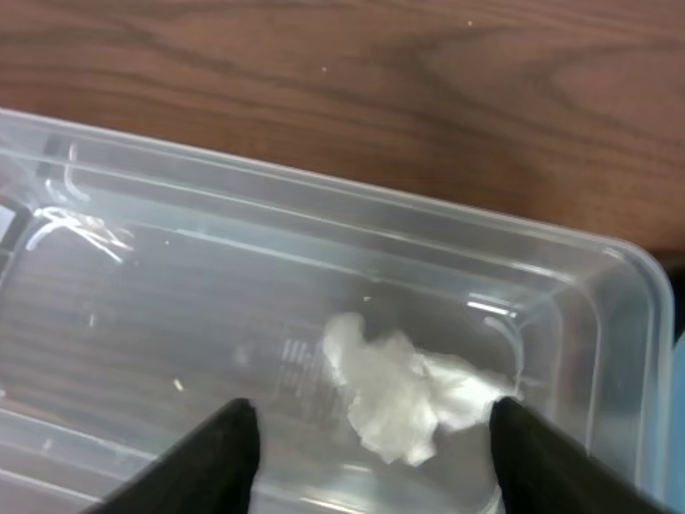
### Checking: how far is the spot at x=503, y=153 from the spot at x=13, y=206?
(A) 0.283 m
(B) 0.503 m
(A)

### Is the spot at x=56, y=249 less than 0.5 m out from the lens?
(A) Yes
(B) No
(A)

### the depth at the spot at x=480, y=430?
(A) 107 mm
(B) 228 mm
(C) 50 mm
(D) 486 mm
(B)

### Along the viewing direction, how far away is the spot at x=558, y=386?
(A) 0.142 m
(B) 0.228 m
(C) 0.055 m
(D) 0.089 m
(B)

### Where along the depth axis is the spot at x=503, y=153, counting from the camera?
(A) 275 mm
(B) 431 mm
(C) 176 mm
(A)

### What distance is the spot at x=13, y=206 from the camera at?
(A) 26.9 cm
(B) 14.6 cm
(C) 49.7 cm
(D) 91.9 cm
(A)

